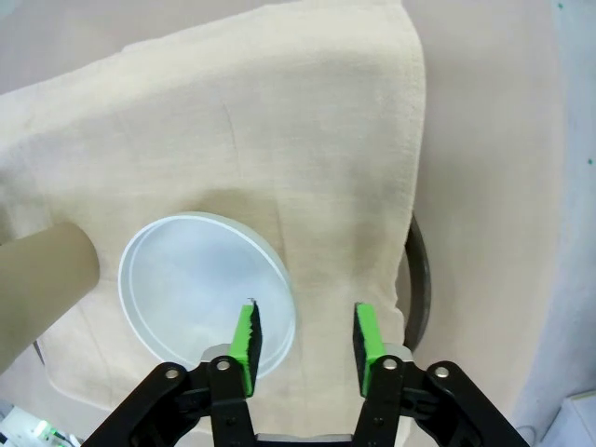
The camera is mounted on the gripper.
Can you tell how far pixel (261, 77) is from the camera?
About 17.6 cm.
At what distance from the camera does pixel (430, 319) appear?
About 23.5 cm.
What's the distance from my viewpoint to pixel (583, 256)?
About 106.3 cm.
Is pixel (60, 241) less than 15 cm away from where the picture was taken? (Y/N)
N.
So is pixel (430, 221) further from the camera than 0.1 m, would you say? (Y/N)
Y.
